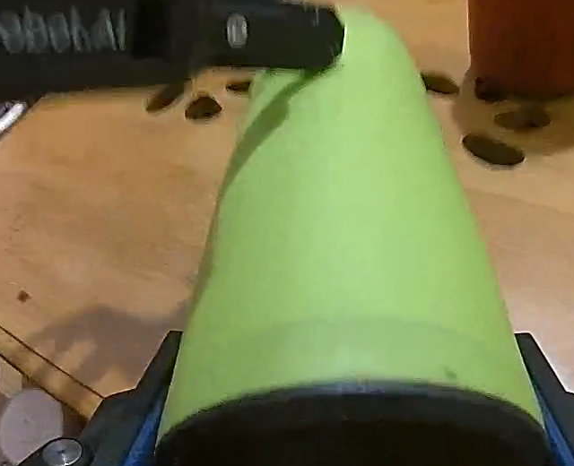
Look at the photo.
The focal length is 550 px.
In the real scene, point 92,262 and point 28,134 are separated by 13.3 centimeters, point to point.
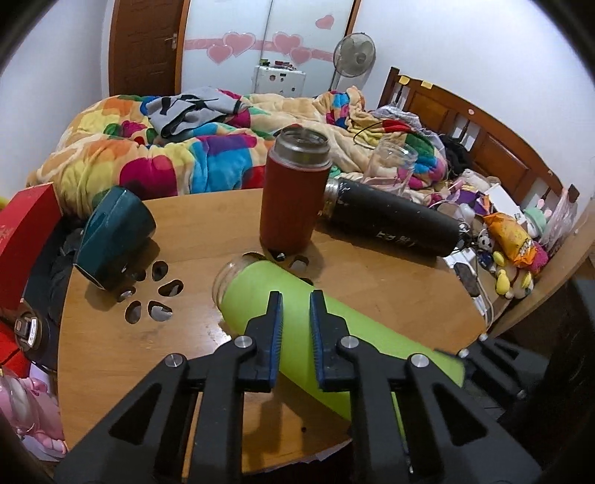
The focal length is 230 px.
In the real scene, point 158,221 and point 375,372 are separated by 28.7 centimeters, point to point.
